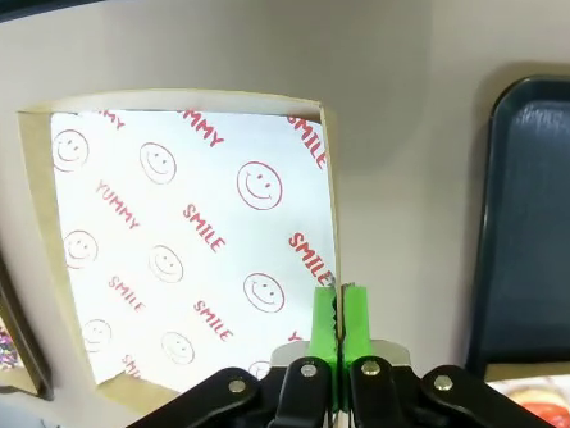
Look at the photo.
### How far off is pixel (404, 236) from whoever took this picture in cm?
34.0 cm

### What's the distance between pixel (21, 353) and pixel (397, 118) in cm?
50.4 cm

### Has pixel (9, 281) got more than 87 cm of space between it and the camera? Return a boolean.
false

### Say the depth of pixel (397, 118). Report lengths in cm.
30.3 cm

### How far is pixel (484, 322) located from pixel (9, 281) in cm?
50.7 cm

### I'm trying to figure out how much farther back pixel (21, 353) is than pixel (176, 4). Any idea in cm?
18.8 cm

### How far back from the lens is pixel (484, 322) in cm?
34.8 cm

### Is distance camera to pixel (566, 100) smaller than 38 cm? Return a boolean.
true

